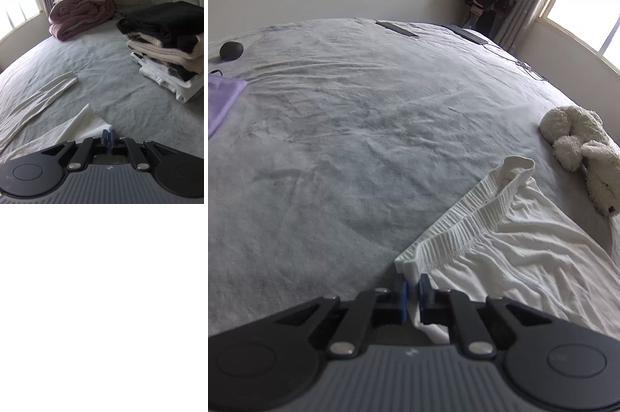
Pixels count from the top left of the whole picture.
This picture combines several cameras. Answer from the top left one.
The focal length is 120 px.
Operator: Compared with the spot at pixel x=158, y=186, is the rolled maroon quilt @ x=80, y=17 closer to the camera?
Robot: No.
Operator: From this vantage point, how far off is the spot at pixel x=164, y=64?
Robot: Approximately 0.160 m.
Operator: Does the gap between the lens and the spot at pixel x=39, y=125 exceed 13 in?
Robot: No.
